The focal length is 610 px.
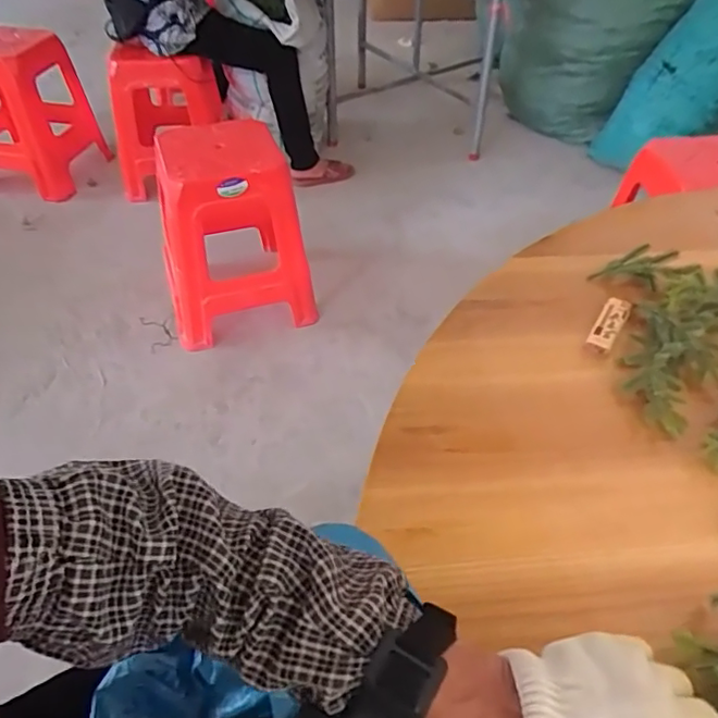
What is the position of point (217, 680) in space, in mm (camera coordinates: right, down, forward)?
(-109, 248, 470)

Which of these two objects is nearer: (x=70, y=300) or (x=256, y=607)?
(x=256, y=607)

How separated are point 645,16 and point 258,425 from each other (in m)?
2.266

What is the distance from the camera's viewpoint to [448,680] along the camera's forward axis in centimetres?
30.7

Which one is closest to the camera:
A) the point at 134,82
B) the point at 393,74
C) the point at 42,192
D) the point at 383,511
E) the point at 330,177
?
the point at 383,511

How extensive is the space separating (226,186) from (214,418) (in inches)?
20.94

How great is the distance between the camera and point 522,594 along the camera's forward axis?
0.406 metres

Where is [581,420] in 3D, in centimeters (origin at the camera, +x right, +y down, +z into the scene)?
(18.5, 5.1, 50.6)

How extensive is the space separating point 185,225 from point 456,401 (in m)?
1.049

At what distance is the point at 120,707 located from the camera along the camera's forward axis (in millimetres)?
478

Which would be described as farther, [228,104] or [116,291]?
[228,104]

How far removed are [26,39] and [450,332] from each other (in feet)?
5.893

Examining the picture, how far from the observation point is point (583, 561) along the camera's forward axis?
42.3cm

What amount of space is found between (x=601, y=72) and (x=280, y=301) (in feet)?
5.317

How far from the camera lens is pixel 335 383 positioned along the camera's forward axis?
5.227 ft

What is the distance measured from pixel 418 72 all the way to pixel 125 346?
1611mm

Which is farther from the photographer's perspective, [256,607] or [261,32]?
[261,32]

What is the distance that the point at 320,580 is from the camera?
1.055 ft

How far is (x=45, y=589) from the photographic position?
285 millimetres

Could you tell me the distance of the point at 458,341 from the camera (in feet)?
1.877

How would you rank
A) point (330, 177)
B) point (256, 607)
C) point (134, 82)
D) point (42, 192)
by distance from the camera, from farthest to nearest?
point (330, 177) > point (42, 192) > point (134, 82) > point (256, 607)

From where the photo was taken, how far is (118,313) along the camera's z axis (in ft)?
5.785

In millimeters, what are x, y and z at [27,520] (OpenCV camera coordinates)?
(-155, 76, 285)
